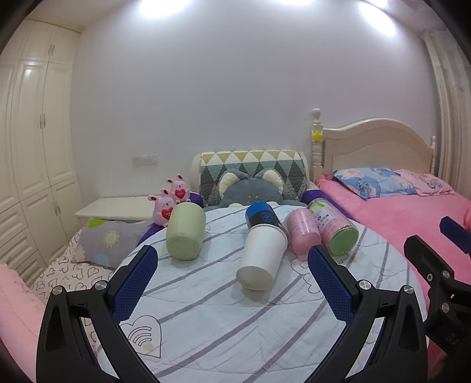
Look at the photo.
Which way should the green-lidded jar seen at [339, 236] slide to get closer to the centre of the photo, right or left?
left

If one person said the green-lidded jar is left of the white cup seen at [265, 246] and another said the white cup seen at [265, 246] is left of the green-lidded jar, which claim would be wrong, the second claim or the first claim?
the first claim

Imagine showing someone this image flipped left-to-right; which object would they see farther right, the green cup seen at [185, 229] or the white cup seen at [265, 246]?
the green cup

